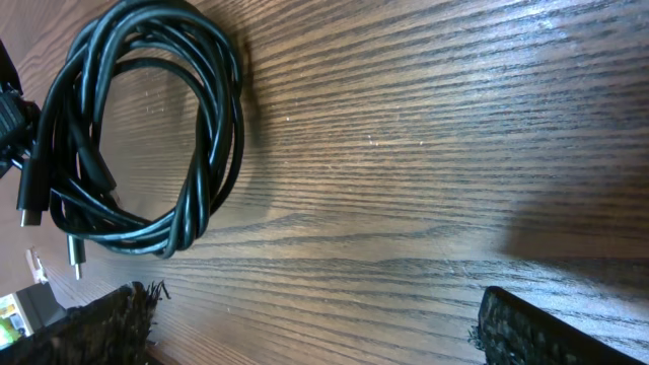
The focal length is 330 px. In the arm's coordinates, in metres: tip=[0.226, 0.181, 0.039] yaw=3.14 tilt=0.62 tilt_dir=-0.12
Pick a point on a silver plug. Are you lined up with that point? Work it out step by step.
Silver plug: pixel (75, 242)
Where the gripper would land if it went straight down: (394, 231)
Error right in the picture: about -0.135 m
Error up in the picture: about -0.020 m
Picture right, in the arm's axes = (cos(yaw), sin(yaw)) = (cos(3.14), sin(3.14)) = (-1.000, 0.002)
Picture up, in the arm's axes = (-sin(yaw), cos(yaw)) = (-0.002, -1.000)
Move = error right * picture right + error up * picture up = -0.135 * (-1.000, 0.002) + (-0.020) * (-0.002, -1.000) = (0.135, 0.020) m
Target = tip + move = (0.226, 0.181) + (0.135, 0.020) = (0.361, 0.201) m
Distance to move = sqrt(0.135^2 + 0.020^2) = 0.136 m
Lined up (within 0.02 m)? 0.136 >= 0.02, so no
